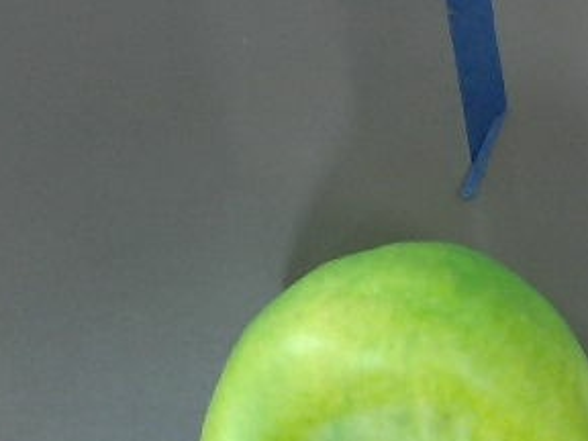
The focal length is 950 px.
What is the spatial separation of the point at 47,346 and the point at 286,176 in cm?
7.4

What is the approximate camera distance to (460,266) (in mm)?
181

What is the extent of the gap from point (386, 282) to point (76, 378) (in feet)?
0.331

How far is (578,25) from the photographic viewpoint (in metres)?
0.202

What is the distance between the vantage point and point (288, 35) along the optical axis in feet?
0.700

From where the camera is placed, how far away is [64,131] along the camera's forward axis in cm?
22.8

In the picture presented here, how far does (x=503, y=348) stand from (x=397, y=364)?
1.9 cm

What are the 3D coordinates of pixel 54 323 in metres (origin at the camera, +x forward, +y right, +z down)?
(0.239, -0.058, 0.025)

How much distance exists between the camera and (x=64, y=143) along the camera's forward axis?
22.8cm

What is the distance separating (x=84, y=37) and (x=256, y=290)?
0.233 feet

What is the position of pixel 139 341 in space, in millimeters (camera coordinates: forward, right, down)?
(236, -37, 29)

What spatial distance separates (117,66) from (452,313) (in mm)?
102

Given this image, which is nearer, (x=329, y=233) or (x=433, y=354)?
(x=433, y=354)

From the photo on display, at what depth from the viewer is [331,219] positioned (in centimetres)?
22.1

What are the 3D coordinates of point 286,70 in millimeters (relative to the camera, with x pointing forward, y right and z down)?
(215, -2, -34)

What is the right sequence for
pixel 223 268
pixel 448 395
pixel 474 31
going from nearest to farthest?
pixel 448 395
pixel 474 31
pixel 223 268

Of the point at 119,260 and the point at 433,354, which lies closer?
the point at 433,354

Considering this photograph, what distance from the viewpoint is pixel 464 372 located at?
0.524 feet

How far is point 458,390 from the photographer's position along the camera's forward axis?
15.9 centimetres

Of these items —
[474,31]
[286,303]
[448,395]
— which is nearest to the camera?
[448,395]

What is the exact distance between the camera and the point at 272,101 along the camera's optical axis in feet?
0.713

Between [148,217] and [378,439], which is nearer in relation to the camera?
[378,439]

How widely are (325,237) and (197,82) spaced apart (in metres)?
0.047
